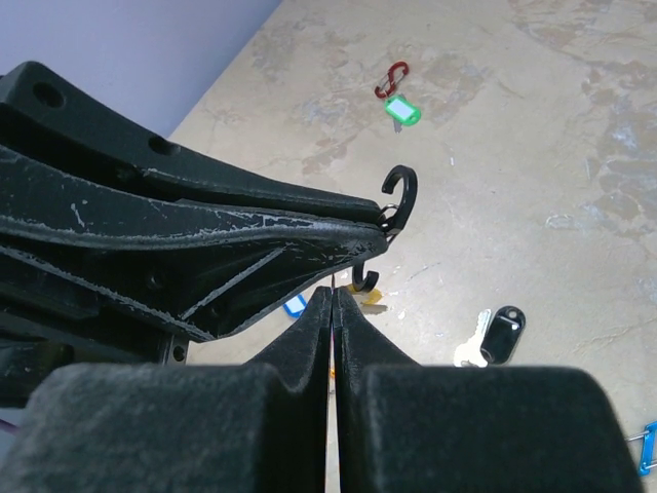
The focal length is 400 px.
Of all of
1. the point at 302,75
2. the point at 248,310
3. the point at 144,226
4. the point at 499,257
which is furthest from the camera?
the point at 302,75

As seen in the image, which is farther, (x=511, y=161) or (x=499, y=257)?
(x=511, y=161)

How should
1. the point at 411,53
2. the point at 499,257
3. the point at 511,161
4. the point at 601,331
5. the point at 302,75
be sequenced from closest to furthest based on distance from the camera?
the point at 601,331 → the point at 499,257 → the point at 511,161 → the point at 411,53 → the point at 302,75

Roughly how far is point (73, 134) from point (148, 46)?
0.57 meters

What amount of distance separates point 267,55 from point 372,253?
54.4cm

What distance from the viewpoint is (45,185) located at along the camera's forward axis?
0.10m

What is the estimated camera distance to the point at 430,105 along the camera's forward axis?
16.81 inches

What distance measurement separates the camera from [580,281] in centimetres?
30.2

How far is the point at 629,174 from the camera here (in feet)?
1.03

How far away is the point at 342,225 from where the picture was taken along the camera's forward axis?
0.447 feet

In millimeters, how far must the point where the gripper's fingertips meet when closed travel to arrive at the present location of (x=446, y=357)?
210

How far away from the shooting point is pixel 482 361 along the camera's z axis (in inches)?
12.20

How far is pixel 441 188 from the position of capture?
0.38m

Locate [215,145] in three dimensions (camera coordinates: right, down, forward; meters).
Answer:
(-0.170, -0.150, 0.567)

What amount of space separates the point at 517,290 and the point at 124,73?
1.940ft

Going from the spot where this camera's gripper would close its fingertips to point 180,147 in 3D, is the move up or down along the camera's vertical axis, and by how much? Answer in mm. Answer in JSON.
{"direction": "up", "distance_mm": 51}

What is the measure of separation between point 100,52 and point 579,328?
64.8 centimetres

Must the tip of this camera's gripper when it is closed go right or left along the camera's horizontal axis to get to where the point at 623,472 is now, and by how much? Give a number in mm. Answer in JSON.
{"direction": "right", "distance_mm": 23}

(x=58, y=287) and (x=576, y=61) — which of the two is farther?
(x=576, y=61)

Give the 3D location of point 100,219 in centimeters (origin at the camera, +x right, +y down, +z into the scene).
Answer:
(-6.4, -0.9, 10.8)

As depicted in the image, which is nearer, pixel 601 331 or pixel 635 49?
pixel 601 331

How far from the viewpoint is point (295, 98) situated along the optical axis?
52.9 cm

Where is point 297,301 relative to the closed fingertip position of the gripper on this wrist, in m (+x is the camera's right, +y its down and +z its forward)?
(-0.037, 0.033, 0.251)

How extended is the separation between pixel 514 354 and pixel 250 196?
10.06 inches

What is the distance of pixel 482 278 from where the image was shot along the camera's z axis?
335mm

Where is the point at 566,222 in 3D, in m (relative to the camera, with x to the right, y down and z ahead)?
(0.186, -0.024, 0.323)

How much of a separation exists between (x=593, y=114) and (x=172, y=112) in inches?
22.93
